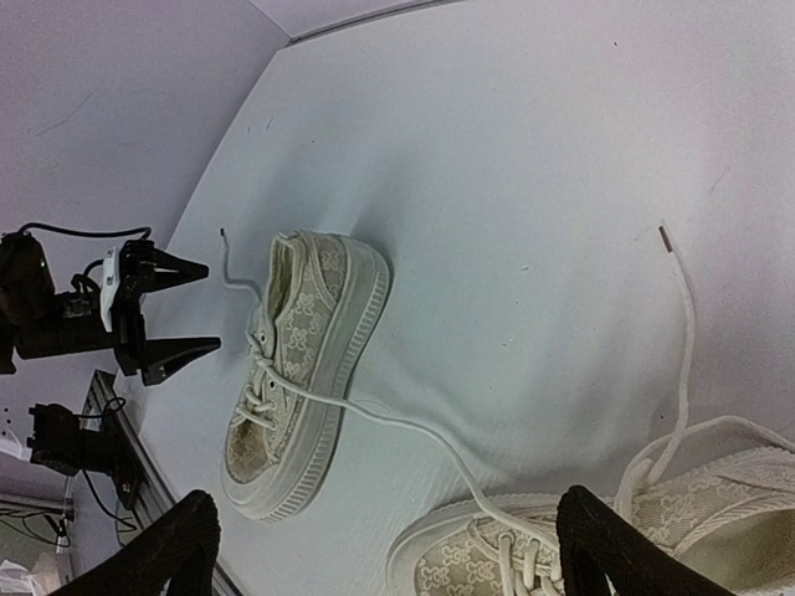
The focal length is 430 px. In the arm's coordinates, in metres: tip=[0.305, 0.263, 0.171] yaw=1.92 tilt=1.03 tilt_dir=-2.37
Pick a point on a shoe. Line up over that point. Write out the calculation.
Shoe: at (318, 316)
Going straight down, the gripper lands at: (550, 488)
Offset right in the picture ≈ -0.142 m
Offset up in the picture ≈ 0.126 m
Picture right, in the arm's axes = (cos(yaw), sin(yaw)) = (cos(1.92), sin(1.92)) = (-0.342, 0.940)
Picture up, in the arm's axes = (-sin(yaw), cos(yaw)) = (-0.940, -0.342)
Move = offset right × picture right + offset up × picture up = -0.142 × (-0.342, 0.940) + 0.126 × (-0.940, -0.342) = (-0.070, -0.177) m
Goal = tip + move = (0.305, 0.263) + (-0.070, -0.177) = (0.235, 0.086) m
Distance to move = √((-0.070)² + (-0.177)²) = 0.190 m
Already lined up (within 0.02 m)? 0.190 ≥ 0.02, so no
